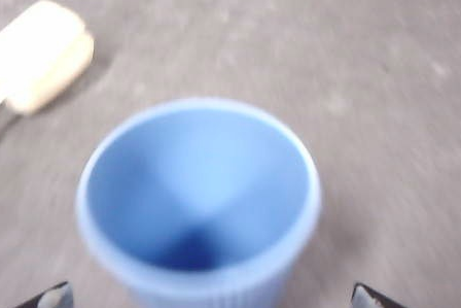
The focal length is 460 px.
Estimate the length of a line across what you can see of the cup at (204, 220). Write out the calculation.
Physical size ≈ 7.7 cm
Endpoints: (129, 287), (298, 138)
Size in the image = √((298 − 129)² + (287 − 138)²) = 225 px
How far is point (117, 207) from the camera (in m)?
0.17
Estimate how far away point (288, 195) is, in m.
0.17
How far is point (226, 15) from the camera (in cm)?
40.3
